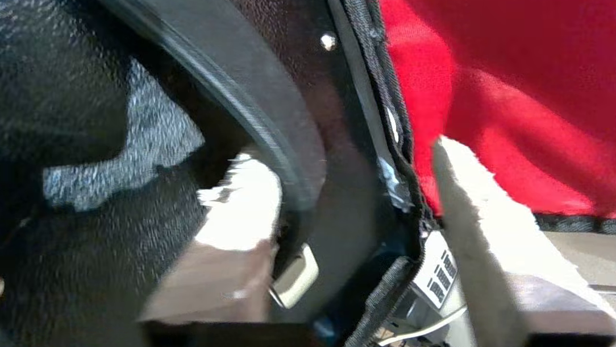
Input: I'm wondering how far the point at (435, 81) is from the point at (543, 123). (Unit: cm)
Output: 5.8
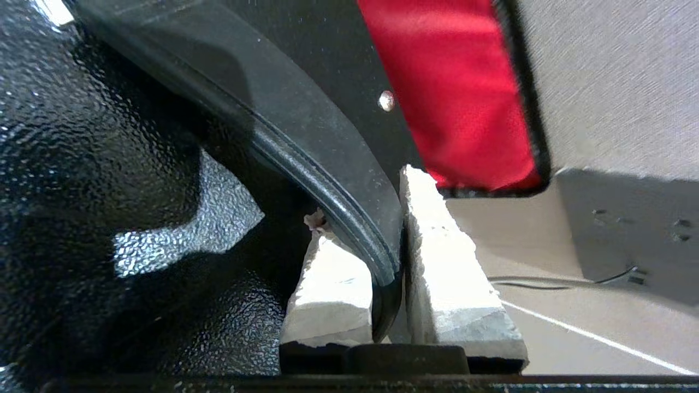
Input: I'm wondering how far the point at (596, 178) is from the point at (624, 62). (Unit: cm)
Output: 9.0
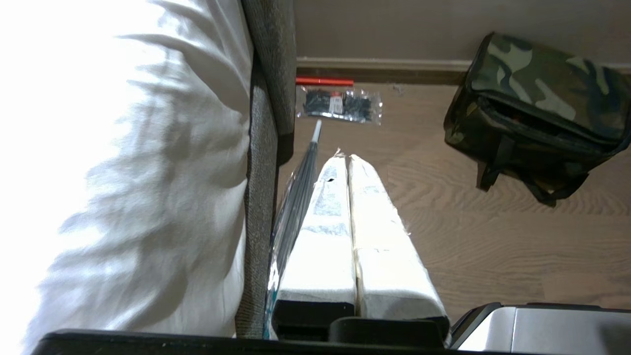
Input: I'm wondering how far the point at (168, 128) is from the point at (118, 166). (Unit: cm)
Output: 4.8
